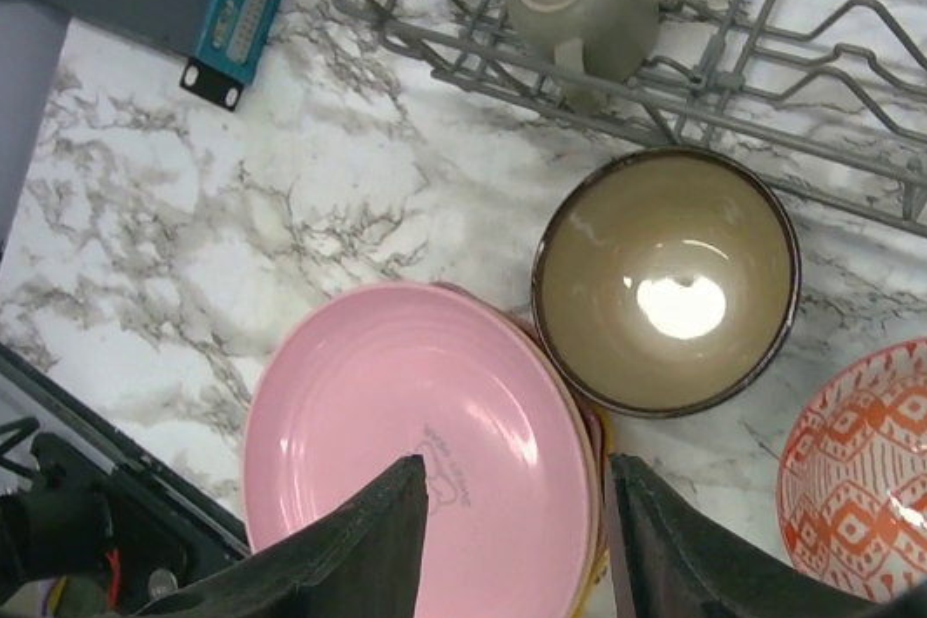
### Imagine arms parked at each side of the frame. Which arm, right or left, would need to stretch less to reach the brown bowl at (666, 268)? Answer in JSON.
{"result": "right"}

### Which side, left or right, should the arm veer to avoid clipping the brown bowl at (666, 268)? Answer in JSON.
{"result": "left"}

